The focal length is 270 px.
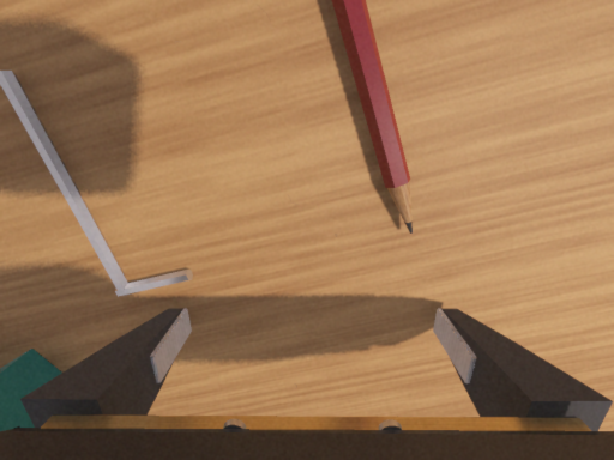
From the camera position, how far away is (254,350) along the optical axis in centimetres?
11.9

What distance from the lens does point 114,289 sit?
0.108 metres

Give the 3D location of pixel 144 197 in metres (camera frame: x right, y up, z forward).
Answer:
(-0.057, 0.012, 0.095)

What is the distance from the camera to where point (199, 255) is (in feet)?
0.339

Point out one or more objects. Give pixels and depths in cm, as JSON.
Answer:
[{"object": "hex key", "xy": [74, 193], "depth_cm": 9.2}, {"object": "pencil", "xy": [375, 101], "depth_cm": 7.8}]

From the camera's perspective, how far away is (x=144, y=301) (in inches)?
4.34

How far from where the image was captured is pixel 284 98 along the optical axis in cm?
8.5

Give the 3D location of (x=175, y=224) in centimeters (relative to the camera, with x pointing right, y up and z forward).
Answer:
(-4.8, 0.2, 9.9)

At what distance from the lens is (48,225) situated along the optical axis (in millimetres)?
99

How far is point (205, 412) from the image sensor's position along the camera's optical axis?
132 mm

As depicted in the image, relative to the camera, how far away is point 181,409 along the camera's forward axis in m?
0.131
